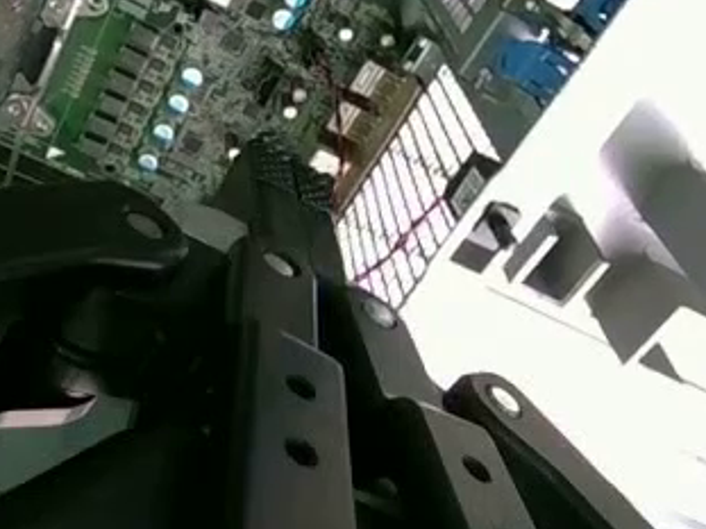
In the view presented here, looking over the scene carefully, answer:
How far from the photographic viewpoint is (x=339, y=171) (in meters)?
0.349

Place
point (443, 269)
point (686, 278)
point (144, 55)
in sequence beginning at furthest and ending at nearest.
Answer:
1. point (686, 278)
2. point (144, 55)
3. point (443, 269)

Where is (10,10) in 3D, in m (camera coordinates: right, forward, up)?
(-0.129, 0.324, 0.096)

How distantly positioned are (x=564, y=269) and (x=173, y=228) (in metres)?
0.305

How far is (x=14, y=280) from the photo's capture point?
9.1 centimetres

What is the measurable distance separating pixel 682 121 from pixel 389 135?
0.140 m

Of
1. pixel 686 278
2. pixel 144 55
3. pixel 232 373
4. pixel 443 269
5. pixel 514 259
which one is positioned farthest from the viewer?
pixel 686 278

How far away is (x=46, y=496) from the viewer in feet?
0.237

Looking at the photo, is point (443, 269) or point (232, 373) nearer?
point (232, 373)

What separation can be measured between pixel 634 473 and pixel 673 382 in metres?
0.063

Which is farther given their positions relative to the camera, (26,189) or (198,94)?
(198,94)

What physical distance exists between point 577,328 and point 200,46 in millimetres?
234

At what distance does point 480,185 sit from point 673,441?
336 millimetres

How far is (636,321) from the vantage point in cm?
42.0

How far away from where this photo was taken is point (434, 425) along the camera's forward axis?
101 mm

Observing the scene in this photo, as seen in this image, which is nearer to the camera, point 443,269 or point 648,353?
point 443,269

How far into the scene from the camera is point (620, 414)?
0.495m

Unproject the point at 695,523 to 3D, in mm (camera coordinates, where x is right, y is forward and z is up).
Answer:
(191, 546, -146)

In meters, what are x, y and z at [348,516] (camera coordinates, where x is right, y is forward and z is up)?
(-0.001, 0.080, -0.022)

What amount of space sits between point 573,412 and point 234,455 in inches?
17.05

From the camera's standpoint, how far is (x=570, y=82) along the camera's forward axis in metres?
0.207

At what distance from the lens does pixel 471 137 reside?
0.881 feet

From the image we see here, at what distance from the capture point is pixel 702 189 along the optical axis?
1.313ft
